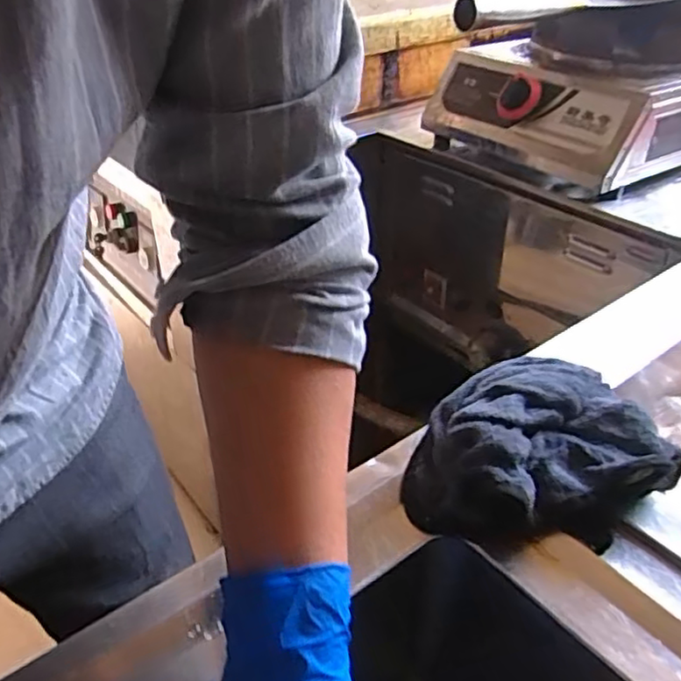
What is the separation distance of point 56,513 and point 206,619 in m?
0.20

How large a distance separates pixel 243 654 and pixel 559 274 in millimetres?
734

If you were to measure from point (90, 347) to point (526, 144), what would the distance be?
0.60 meters

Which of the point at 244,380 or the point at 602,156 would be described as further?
the point at 602,156

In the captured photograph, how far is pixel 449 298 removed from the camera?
1056 millimetres

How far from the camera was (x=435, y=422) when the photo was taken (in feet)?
1.48

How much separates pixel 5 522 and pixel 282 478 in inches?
10.65

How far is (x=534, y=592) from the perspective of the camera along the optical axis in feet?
1.23

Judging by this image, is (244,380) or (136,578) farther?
(136,578)

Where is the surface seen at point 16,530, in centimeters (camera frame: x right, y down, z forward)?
(-23.5, 13.7, 46.4)

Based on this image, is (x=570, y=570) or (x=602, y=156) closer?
(x=570, y=570)

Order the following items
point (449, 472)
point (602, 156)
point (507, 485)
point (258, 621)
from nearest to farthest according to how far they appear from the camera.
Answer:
point (258, 621) < point (507, 485) < point (449, 472) < point (602, 156)

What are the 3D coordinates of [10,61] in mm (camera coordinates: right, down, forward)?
(-89, -76, 166)

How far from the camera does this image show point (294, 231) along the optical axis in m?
0.30

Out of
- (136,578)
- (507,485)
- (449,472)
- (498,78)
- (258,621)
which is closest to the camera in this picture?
(258,621)

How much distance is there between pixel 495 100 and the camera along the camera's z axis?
2.791 ft

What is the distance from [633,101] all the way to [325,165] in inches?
22.50

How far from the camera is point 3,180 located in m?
0.18

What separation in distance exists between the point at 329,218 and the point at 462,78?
2.276ft

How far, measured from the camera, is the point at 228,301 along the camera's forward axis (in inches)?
12.43

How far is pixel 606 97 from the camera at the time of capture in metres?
0.75

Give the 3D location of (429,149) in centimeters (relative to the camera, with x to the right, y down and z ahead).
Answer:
(13.6, -29.8, 99.3)

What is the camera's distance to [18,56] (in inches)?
6.53
